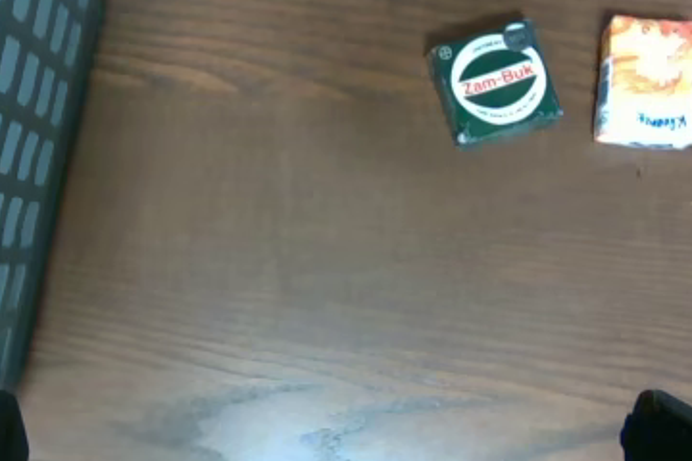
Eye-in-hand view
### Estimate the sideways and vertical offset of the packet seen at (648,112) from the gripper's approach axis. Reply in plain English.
It's 19.3 cm to the right and 3.7 cm down in the gripper's frame.

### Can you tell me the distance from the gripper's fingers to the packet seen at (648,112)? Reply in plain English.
About 34.1 cm straight-line.

